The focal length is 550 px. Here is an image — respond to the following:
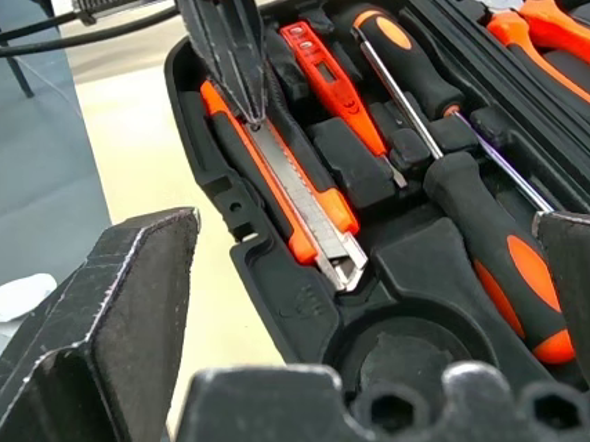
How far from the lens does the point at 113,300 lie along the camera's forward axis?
65 millimetres

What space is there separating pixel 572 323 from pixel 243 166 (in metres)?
0.173

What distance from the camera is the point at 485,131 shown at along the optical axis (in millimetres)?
238

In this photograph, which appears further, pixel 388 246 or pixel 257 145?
pixel 257 145

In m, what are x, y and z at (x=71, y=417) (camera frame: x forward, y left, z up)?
(0.062, 0.025, -0.022)

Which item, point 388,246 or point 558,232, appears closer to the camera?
point 558,232

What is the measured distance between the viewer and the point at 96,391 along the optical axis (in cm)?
6.2

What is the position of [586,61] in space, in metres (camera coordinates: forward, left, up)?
(0.258, -0.144, 0.079)

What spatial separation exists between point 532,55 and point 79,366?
25.7 cm

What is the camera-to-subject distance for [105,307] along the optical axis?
0.064 metres

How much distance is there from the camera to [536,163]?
0.226 metres

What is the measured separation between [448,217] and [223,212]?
91 millimetres

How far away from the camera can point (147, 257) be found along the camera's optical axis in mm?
76

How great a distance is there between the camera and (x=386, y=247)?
209 mm

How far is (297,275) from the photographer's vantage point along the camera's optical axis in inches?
8.15

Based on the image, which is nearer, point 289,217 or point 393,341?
point 393,341

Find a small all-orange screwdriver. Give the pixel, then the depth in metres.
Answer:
[318,68], 0.274 metres

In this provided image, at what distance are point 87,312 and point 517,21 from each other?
26.9 cm
